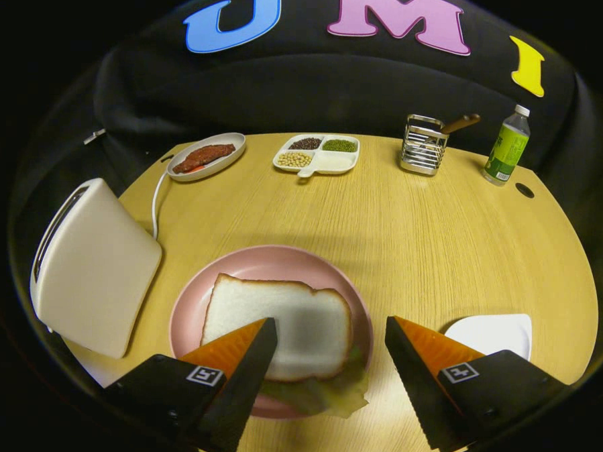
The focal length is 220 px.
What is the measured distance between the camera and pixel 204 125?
58.9 cm

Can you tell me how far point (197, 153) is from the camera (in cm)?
47.5

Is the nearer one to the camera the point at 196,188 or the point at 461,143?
the point at 196,188

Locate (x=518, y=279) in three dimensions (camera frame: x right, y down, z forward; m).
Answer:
(0.283, 0.079, 0.174)

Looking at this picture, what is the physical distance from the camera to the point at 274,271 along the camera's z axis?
23.7 centimetres

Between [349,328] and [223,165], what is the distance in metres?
0.418

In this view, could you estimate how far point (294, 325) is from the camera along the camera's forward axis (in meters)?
0.161

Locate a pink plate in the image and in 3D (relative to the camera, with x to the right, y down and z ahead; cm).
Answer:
[194, 302], at (-12.2, 9.3, 21.1)

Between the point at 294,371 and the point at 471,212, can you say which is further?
the point at 471,212

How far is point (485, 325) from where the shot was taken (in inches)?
5.77

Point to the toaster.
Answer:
(93, 268)

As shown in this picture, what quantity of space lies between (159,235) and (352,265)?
0.322 meters

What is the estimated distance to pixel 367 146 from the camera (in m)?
0.437

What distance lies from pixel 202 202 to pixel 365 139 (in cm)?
38.6

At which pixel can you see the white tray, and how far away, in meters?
[496,332], 0.136 meters

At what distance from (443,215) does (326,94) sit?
0.433 meters

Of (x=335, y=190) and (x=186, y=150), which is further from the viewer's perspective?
(x=186, y=150)

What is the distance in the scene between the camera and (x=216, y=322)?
167mm

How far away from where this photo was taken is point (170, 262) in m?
0.281

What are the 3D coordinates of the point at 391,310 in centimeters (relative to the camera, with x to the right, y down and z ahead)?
(8.9, 9.9, 19.5)
